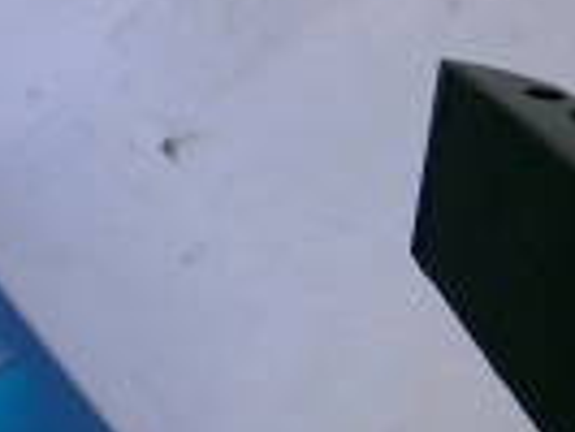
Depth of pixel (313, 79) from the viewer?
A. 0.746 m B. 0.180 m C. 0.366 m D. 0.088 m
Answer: C
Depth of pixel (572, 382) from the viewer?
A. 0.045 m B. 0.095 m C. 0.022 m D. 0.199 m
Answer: B
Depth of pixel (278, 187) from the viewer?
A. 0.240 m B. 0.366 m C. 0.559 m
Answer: B
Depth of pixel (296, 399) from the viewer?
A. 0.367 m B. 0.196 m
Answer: A
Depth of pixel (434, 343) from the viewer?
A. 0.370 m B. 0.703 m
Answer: A
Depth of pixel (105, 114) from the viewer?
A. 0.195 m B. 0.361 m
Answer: B
